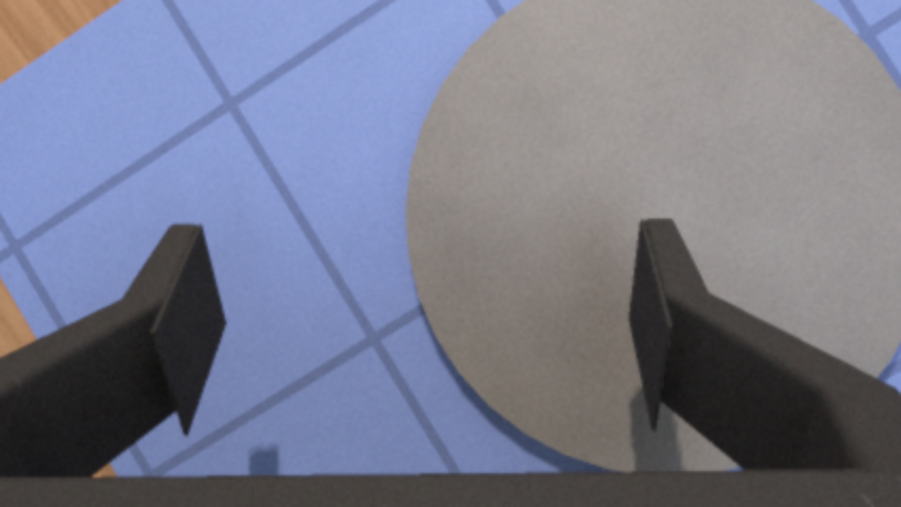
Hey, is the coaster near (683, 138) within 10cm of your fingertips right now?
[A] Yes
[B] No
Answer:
A
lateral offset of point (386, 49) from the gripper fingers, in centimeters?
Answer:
Left by 0.9cm
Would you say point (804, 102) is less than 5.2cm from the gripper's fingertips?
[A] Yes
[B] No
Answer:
B
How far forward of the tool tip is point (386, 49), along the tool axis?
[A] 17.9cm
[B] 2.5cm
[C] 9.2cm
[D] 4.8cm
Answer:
D
